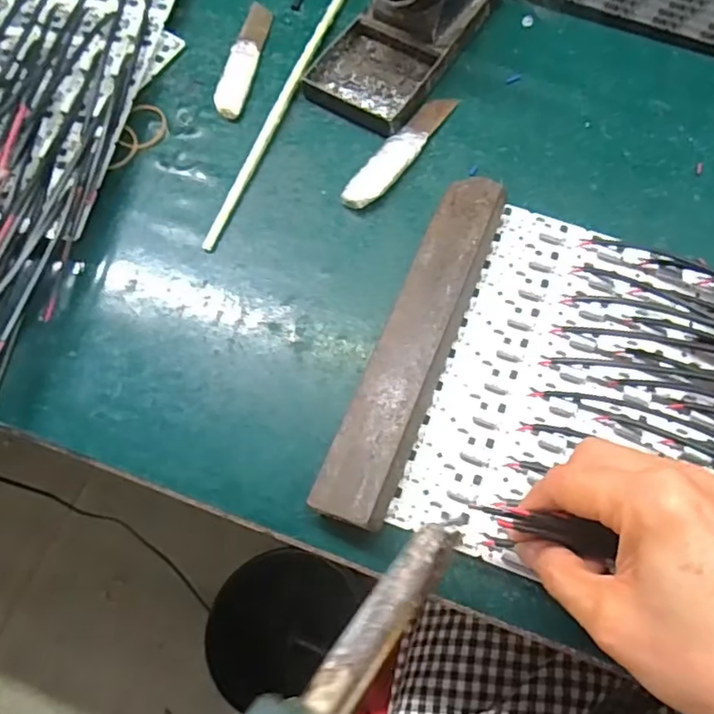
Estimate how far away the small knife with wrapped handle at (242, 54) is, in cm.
39.9
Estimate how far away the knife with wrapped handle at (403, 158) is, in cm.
36.7
